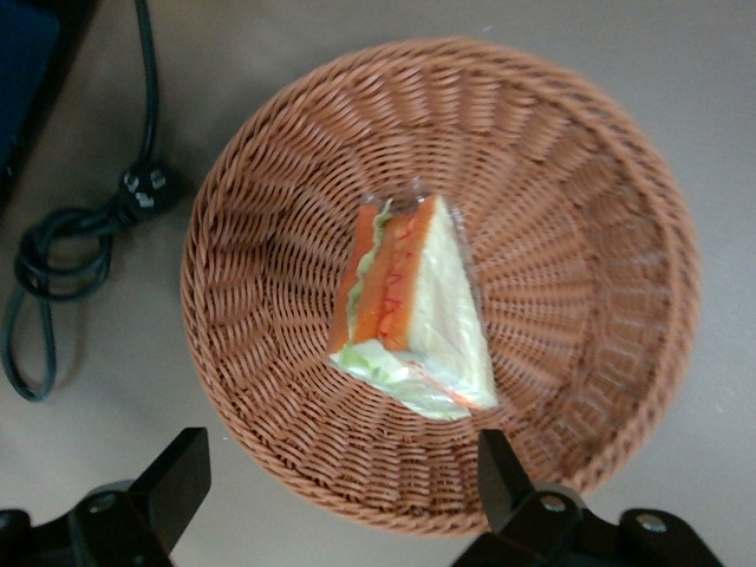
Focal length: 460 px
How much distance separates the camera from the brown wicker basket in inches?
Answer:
11.1 inches
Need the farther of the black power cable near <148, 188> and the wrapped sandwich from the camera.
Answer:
the black power cable
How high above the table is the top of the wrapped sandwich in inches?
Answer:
5.1 inches
